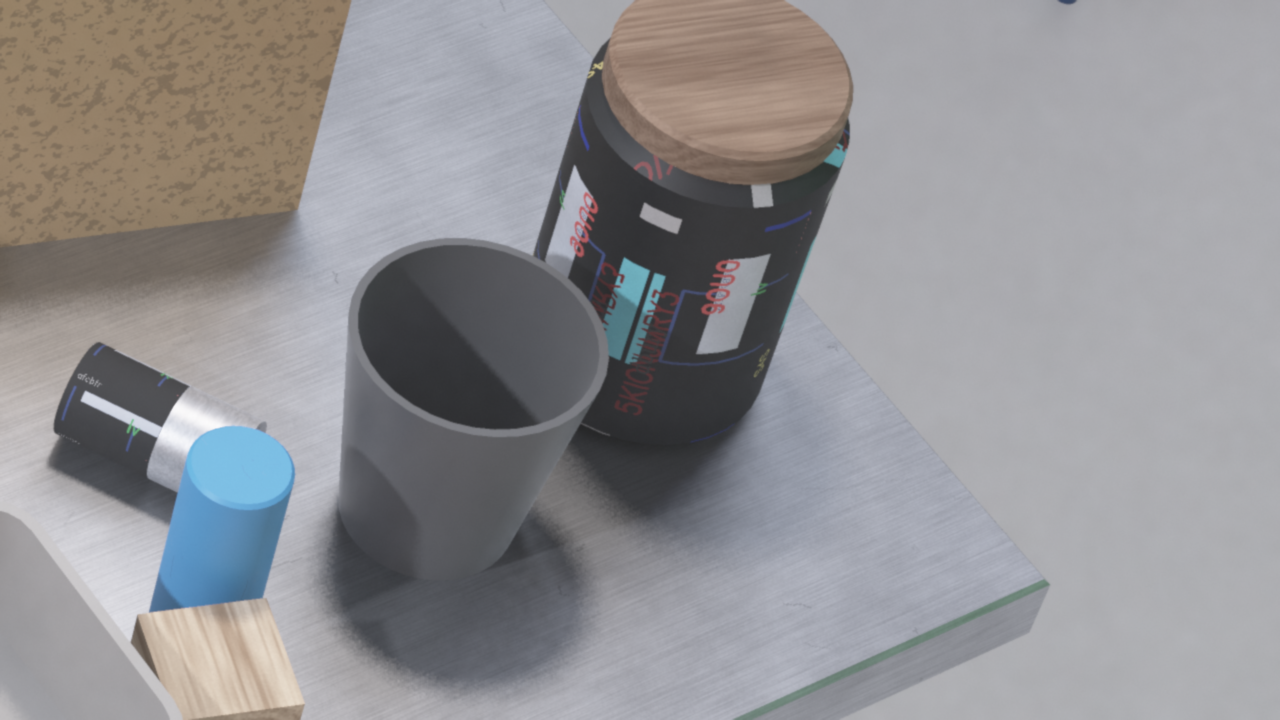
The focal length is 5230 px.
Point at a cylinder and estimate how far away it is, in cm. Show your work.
Pixel: (225, 520)
Endpoints: (206, 605), (250, 428)
Span in pixels = √((250 - 206)² + (605 - 428)²) = 182 px
True span ≈ 5.8 cm
Depth = focal length · true span / span in pixels = 5230 · 5.8 / 182 = 166.7 cm
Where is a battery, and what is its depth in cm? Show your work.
Pixel: (139, 414)
Endpoints: (136, 471), (179, 380)
Span in pixels = √((179 - 136)² + (471 - 380)²) = 101 px
True span ≈ 3.2 cm
Depth = focal length · true span / span in pixels = 5230 · 3.2 / 101 = 165.7 cm
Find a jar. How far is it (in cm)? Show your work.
Pixel: (696, 203)
Endpoints: (557, 174), (810, 252)
Span in pixels = √((810 - 557)² + (252 - 174)²) = 265 px
True span ≈ 8.7 cm
Depth = focal length · true span / span in pixels = 5230 · 8.7 / 265 = 171.7 cm
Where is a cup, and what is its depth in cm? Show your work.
Pixel: (466, 368)
Endpoints: (357, 544), (527, 253)
Span in pixels = √((527 - 357)² + (544 - 253)²) = 337 px
True span ≈ 11.0 cm
Depth = focal length · true span / span in pixels = 5230 · 11.0 / 337 = 170.7 cm
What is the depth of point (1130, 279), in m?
2.957
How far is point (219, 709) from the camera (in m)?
1.586
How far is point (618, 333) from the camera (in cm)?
171.2
